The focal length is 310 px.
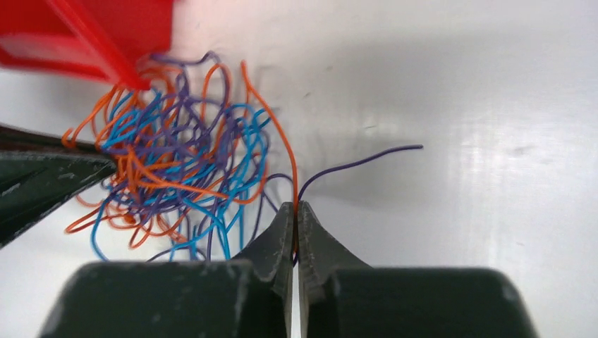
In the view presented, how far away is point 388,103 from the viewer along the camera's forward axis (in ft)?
0.466

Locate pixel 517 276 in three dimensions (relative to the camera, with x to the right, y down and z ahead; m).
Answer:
(0.098, 0.049, 0.133)

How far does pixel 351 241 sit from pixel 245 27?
0.127 metres

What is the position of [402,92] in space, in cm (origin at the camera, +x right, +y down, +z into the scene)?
(4.9, -3.4, 13.9)

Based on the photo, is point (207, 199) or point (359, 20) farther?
point (207, 199)

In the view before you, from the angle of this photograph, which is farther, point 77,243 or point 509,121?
point 77,243

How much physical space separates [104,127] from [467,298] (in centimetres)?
22.5

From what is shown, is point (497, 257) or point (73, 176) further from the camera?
point (73, 176)

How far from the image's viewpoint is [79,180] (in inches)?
7.11

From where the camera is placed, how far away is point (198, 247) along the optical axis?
19.3 centimetres

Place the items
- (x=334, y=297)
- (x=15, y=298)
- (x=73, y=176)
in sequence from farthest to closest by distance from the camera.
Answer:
(x=15, y=298) > (x=73, y=176) > (x=334, y=297)

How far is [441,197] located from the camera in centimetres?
13.9

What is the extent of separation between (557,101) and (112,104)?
0.238m

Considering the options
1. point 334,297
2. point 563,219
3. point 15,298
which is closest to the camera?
point 334,297

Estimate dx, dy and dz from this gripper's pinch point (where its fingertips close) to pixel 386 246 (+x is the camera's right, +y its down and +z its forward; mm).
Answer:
(47, 22, 2)

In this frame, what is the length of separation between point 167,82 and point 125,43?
31 millimetres

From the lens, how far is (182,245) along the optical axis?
19.6 cm

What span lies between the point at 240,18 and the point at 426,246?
5.94 inches

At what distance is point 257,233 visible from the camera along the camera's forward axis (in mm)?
178

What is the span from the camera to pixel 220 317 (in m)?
0.029

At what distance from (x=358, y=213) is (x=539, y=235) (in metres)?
0.078

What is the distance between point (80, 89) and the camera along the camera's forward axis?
21.2 centimetres

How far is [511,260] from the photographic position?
133mm

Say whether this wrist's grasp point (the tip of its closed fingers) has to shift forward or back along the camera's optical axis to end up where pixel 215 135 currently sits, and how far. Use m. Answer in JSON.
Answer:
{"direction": "forward", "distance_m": 0.025}

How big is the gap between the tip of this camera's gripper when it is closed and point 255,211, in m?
0.035

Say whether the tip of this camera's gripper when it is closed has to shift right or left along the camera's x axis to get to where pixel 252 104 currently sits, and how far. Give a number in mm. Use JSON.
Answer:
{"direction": "left", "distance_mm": 22}

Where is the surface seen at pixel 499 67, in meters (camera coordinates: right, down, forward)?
(0.084, -0.041, 0.124)
